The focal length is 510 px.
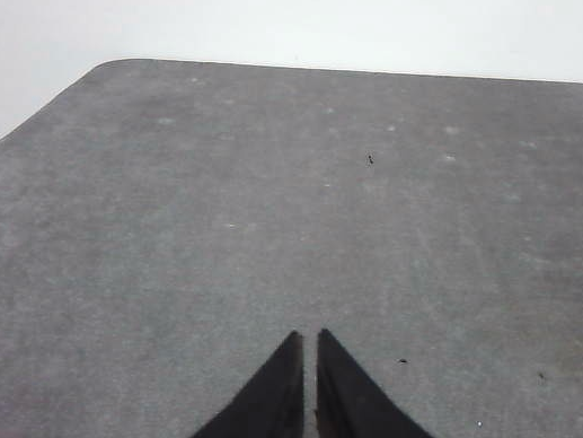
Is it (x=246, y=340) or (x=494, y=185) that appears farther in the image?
(x=494, y=185)

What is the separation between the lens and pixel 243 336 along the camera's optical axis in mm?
283

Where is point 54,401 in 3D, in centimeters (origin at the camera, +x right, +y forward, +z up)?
(-11.1, 24.6, -8.6)

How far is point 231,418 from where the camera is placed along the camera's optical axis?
8.4 cm

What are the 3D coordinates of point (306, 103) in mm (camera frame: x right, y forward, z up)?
(17, 601, 136)

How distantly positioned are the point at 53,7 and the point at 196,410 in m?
0.621

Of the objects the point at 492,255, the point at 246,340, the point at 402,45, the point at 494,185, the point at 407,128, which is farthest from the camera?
the point at 402,45

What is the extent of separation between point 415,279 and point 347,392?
0.816 ft

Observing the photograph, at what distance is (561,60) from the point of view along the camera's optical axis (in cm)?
70.1

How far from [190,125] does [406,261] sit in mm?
287

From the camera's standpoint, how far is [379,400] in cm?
8.8

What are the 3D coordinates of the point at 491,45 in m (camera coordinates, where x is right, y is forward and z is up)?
(0.272, 0.693, 0.236)

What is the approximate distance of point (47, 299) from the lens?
1.000ft

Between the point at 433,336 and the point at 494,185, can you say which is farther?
the point at 494,185

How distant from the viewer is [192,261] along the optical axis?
0.339 meters

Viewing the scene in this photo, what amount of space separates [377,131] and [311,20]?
232 millimetres

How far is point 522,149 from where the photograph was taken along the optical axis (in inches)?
20.04

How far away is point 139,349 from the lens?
274 mm

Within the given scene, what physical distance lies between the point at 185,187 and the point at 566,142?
39.1 cm

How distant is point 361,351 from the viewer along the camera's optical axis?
0.276 m

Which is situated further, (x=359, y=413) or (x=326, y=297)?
(x=326, y=297)

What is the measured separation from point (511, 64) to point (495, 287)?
0.493 meters

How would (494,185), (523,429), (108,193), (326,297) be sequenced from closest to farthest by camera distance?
(523,429)
(326,297)
(108,193)
(494,185)
